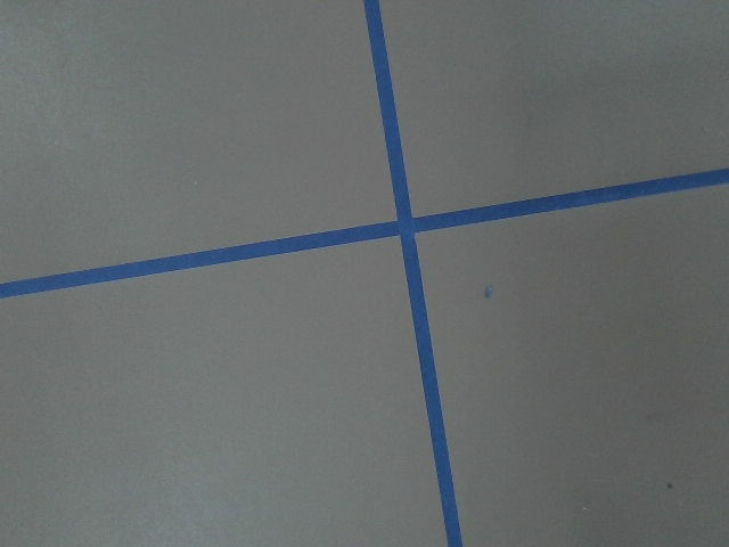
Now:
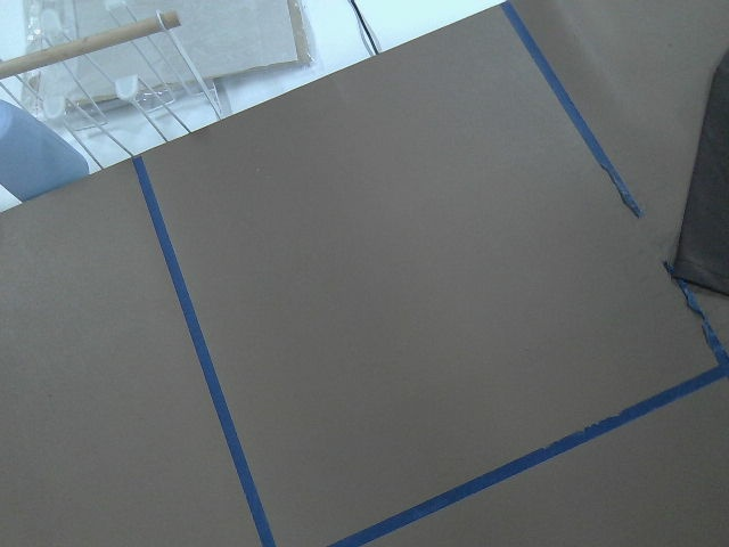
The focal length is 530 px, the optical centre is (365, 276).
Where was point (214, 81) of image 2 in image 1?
out of view
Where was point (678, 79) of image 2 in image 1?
out of view
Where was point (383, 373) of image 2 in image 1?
[583, 30]
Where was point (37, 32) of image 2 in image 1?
out of view
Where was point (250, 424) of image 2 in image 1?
[401, 50]
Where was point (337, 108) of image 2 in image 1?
out of view
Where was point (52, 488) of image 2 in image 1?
[141, 66]
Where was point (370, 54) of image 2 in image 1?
out of view
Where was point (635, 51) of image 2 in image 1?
out of view
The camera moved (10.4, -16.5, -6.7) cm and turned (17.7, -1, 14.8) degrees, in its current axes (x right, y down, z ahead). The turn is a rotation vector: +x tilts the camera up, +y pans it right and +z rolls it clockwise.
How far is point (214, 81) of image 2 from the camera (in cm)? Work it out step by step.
Match in image 1: out of view, so can't triangulate
Depth ≈ 65.2 cm
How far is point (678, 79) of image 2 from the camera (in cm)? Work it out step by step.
Match in image 1: out of view, so can't triangulate
Depth ≈ 50.7 cm
